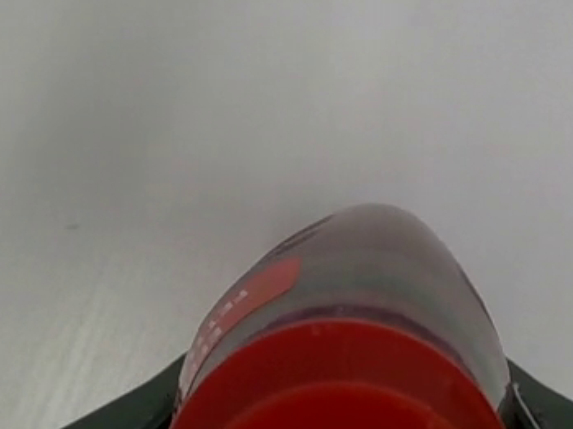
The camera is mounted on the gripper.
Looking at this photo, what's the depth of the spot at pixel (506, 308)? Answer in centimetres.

Roughly 27.0 cm.

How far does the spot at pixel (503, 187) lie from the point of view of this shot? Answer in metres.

That's 0.280 m.

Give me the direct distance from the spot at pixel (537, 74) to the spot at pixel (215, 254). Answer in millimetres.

approx 169 mm

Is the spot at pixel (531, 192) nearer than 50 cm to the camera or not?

yes

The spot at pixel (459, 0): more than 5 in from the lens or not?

yes

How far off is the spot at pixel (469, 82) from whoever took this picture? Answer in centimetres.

The camera is 28.7 cm from the spot at pixel (469, 82).

